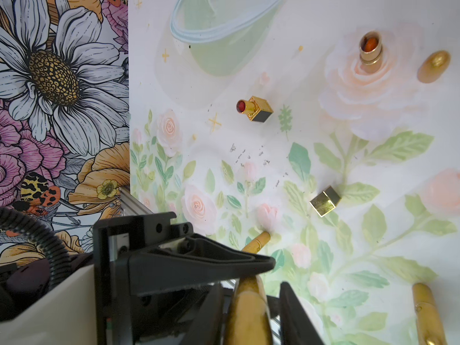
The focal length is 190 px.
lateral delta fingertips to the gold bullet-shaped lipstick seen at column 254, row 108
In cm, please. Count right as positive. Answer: +0.3
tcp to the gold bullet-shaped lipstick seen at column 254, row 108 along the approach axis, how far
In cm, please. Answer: 21.0
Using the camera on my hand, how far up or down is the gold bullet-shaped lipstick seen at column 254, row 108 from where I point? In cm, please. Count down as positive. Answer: -5.2
